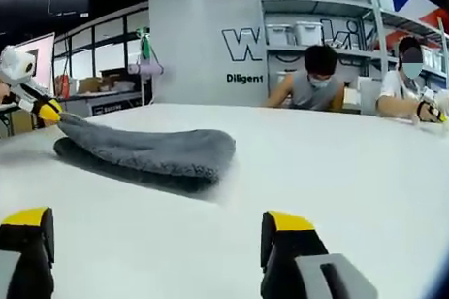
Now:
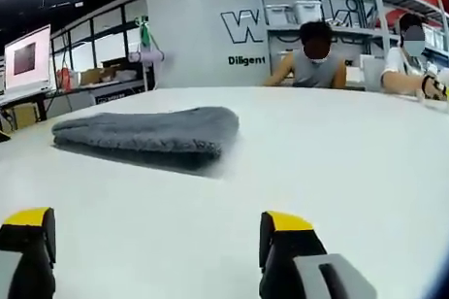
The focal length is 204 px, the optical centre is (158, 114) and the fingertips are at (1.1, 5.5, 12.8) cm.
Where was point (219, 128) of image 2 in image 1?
[216, 152]
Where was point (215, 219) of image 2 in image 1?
[212, 241]
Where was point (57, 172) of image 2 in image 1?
[56, 184]
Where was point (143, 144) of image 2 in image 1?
[142, 164]
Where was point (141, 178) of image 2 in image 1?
[140, 196]
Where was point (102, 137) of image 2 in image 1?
[101, 152]
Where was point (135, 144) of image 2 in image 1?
[135, 163]
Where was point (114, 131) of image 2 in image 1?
[113, 147]
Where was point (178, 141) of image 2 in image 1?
[178, 165]
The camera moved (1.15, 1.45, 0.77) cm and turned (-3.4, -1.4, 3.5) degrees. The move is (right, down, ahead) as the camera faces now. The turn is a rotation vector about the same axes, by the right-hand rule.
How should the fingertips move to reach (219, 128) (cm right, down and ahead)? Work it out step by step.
In image 1: (216, 152)
Lens distortion: small
With the camera's turn undone = (216, 152) rotated by (3.4, 1.4, -3.5) degrees = (223, 136)
Shift in y = 136 − 128 = 8 px, too small to triangulate
Depth by eye ≈ 31.2 cm
Right of the camera ≈ 9.6 cm
Down from the camera ≈ 2.1 cm
From the fingertips = (right, down, depth) − fingertips = (9.6, 2.1, 31.2) − (1.1, 5.5, 12.8) = (8.5, -3.4, 18.4) cm
Between the fingers? no
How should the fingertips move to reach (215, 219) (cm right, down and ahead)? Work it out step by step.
In image 1: (212, 241)
Lens distortion: too large to triangulate
Depth by eye ≈ 17.5 cm
Right of the camera ≈ 5.6 cm
Down from the camera ≈ 10.3 cm
From the fingertips = (right, down, depth) − fingertips = (5.6, 10.3, 17.5) − (1.1, 5.5, 12.8) = (4.5, 4.8, 4.7) cm
Between the fingers? no
